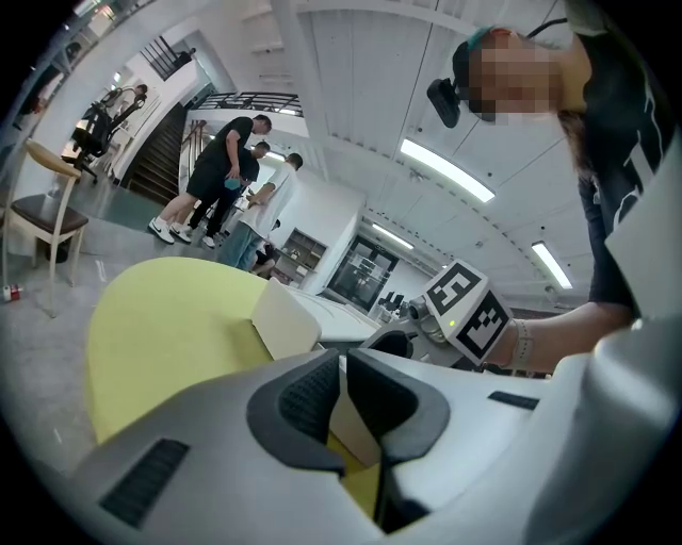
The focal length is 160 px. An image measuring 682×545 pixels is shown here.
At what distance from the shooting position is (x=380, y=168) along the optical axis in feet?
7.60

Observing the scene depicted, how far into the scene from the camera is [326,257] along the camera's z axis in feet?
11.22

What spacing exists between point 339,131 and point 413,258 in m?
3.74

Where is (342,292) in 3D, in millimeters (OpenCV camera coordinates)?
(36, 614, 4765)

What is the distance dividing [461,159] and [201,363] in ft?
8.72

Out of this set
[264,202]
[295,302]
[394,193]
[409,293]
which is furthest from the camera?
[409,293]

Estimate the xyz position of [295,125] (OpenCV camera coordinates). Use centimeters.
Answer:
(-87.0, -280.4, 237.4)

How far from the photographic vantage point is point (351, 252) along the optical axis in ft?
15.83

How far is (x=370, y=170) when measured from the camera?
2.78 m

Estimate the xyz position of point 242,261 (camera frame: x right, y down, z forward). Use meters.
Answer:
(-1.031, -0.109, 1.524)

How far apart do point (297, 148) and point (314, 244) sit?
233.5cm

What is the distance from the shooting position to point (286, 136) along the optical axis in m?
2.55

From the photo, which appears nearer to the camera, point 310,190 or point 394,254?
point 310,190

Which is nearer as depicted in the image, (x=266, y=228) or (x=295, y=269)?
(x=266, y=228)

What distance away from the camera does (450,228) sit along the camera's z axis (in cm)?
295.3

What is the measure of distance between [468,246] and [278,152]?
5195 mm

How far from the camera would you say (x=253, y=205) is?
1336 millimetres

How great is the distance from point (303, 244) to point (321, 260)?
1.780ft

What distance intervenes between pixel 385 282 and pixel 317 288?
2.02 metres

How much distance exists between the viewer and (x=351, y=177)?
3301mm

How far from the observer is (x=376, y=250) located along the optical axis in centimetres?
478.7

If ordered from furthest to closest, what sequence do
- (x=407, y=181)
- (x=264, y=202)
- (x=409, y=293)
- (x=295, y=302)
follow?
1. (x=409, y=293)
2. (x=407, y=181)
3. (x=264, y=202)
4. (x=295, y=302)

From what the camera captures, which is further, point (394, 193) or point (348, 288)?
point (348, 288)
